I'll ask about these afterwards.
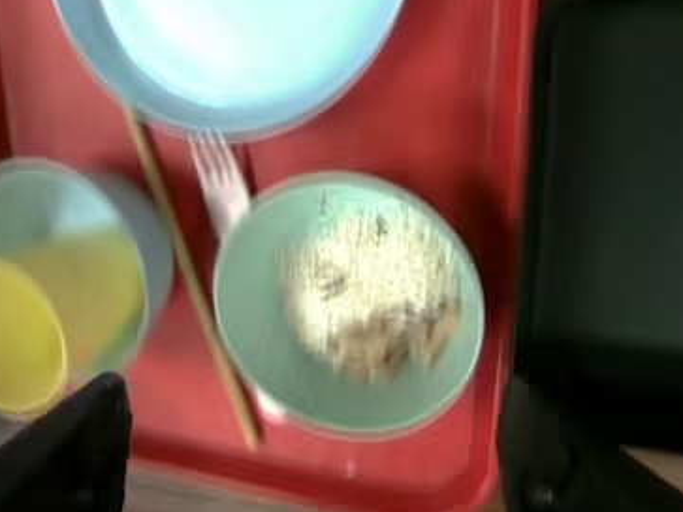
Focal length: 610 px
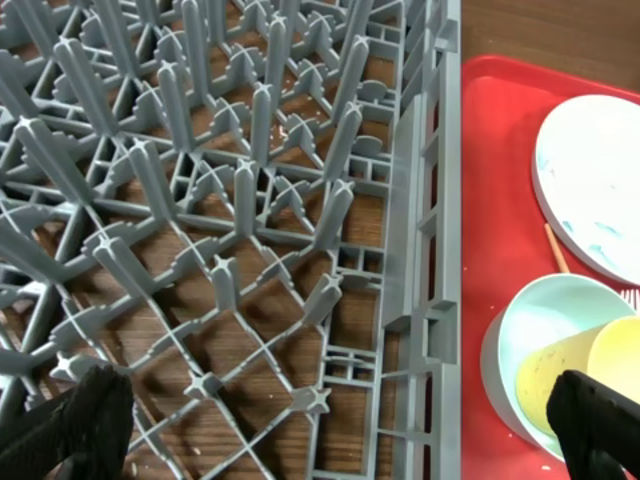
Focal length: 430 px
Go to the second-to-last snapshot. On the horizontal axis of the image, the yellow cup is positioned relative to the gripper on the left.
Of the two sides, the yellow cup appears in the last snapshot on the right.
